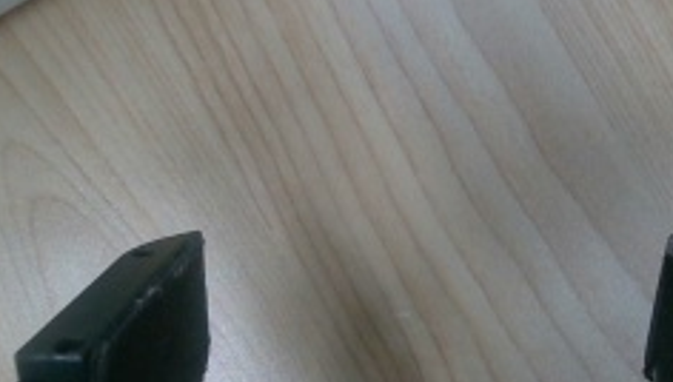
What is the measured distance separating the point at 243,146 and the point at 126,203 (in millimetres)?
31

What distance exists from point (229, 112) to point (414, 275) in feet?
0.197

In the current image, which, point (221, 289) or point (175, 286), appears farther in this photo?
point (221, 289)

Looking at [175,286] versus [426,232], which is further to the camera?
[426,232]

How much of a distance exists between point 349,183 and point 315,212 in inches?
0.43

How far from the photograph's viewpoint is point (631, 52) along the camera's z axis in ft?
0.515

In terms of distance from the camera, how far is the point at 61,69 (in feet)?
0.510

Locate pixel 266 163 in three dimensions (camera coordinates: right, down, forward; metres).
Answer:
(-0.017, -0.006, 0.153)

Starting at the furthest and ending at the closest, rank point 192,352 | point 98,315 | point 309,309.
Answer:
point 309,309 → point 192,352 → point 98,315

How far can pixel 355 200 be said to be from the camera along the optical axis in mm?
152

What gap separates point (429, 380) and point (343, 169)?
0.182 ft

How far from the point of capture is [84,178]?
15.2 centimetres

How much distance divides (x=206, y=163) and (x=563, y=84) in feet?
0.298

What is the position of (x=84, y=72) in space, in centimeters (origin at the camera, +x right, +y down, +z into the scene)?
(-6.1, -2.8, 15.5)

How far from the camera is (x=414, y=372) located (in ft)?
0.481

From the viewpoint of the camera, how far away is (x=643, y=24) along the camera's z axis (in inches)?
6.21

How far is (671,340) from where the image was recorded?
0.091 metres

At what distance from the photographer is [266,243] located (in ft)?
0.493

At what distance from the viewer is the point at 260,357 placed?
0.482ft

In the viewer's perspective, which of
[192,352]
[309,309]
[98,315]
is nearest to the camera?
[98,315]

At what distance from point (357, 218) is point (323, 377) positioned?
0.130 ft

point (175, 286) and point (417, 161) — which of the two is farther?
point (417, 161)

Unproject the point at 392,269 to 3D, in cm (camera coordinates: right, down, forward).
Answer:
(1.4, 1.9, 15.0)
